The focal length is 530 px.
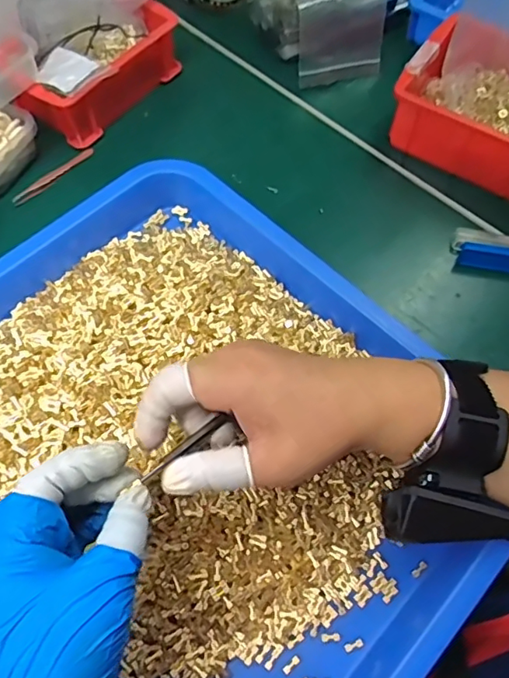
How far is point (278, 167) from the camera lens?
48.3 cm

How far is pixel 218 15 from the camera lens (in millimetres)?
580

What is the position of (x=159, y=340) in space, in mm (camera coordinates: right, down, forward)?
(-61, 1, 346)

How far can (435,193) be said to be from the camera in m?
0.472

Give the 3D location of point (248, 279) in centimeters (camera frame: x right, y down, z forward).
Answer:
(-0.4, -4.5, 41.0)

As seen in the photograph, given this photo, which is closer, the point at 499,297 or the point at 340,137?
the point at 499,297

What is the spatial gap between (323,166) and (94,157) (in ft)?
0.673

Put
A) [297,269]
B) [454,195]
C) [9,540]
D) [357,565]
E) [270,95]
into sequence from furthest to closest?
1. [270,95]
2. [454,195]
3. [297,269]
4. [357,565]
5. [9,540]

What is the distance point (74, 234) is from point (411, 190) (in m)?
0.291

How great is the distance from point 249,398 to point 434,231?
0.285m

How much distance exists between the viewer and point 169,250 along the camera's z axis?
41.7 centimetres

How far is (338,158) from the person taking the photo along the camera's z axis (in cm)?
49.2

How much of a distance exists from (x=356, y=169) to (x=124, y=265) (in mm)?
230

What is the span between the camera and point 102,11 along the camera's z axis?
511 mm

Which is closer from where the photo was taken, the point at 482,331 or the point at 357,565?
the point at 357,565

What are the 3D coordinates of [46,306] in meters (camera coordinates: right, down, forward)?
(-0.150, -0.023, 0.392)

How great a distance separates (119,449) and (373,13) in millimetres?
479

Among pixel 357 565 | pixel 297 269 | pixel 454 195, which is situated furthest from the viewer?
pixel 454 195

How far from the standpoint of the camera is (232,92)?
20.98 inches

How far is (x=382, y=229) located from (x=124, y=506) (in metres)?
0.317

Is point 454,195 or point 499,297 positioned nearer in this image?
point 499,297

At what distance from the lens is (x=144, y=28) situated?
513 mm

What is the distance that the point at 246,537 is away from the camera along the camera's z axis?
0.313 meters
